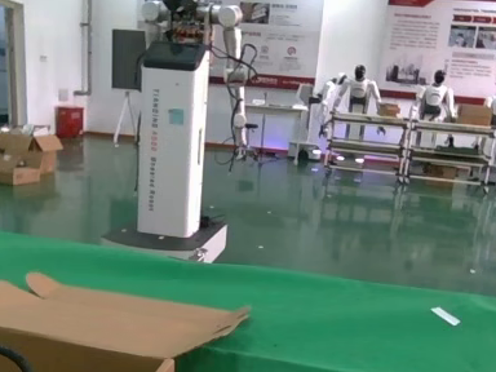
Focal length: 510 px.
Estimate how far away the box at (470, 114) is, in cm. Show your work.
Actual size: about 35.0 cm
Endpoints: (459, 113), (491, 116)
Size in pixels = sqrt((491 - 459)^2 + (116 - 113)^2) = 32 px
Depth = focal length * actual size / size in pixels = 510 * 35.0 / 32 = 557.8 cm
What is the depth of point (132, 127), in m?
6.64
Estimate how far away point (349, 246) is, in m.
3.54
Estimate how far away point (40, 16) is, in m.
5.85
